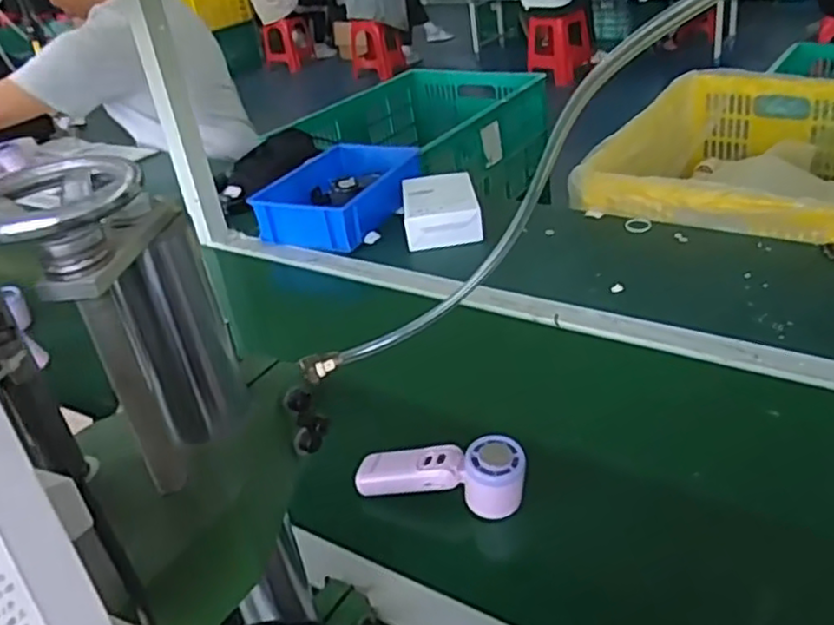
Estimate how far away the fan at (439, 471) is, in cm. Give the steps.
Edge pixels: (361, 462), (524, 492)
Actual size ≈ 16.1 cm
Apparent size = √((524 - 361)² + (492 - 462)²) = 166 px
Focal length ≈ 690 px
Depth = focal length · actual size / apparent size = 690 · 16.1 / 166 = 66.9 cm
